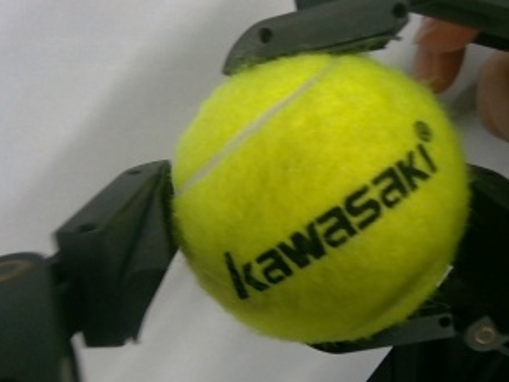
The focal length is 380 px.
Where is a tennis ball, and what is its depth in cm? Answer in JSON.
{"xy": [322, 195], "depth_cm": 7.6}
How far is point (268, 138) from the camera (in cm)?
7.8
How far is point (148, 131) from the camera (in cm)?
15.2
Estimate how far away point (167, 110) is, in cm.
15.2
